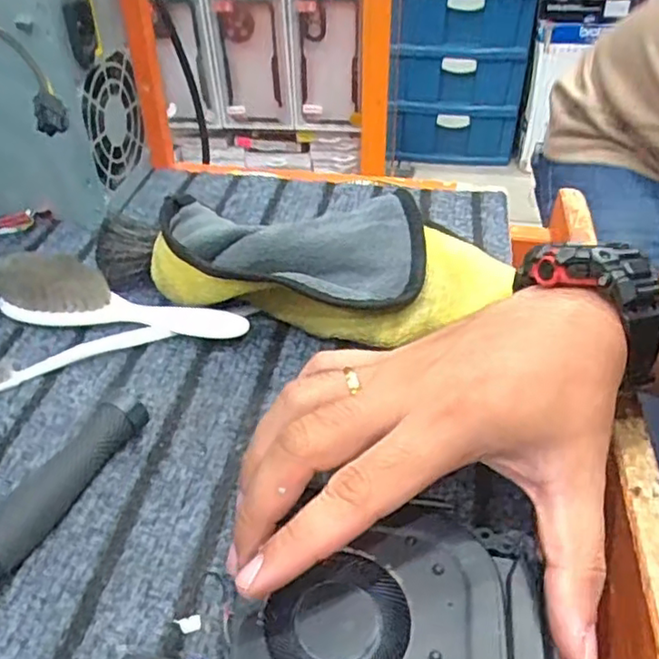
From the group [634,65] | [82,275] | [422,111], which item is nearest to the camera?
[82,275]

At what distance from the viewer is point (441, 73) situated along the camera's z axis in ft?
6.79

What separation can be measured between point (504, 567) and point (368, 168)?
860 millimetres

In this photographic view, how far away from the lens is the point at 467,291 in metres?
0.34

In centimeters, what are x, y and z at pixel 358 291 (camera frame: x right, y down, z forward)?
(1.5, -1.9, 33.1)

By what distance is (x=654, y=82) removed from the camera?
2.085ft

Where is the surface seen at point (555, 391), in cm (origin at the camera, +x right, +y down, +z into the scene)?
(8.2, 2.2, 23.1)

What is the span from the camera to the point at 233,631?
0.703 feet

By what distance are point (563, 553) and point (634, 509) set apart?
69 mm

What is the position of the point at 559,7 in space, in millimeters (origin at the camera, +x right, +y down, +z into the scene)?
(697, -975, 1940)

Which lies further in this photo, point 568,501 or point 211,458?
point 211,458

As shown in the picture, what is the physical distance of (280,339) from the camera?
13.45 inches

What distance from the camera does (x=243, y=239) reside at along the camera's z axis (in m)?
0.34

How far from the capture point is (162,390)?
314 mm

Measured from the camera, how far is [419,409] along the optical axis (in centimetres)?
22.6

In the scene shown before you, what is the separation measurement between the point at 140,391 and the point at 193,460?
5.4 cm

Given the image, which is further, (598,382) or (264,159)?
(264,159)

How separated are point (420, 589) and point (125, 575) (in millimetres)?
110

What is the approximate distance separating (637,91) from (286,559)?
25.06 inches

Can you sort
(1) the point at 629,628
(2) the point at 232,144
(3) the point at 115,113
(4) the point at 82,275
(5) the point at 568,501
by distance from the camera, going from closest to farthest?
(5) the point at 568,501, (1) the point at 629,628, (4) the point at 82,275, (3) the point at 115,113, (2) the point at 232,144

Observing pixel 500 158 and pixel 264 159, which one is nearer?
pixel 264 159

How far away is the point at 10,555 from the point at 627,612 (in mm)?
238

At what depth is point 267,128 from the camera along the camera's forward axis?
963 mm
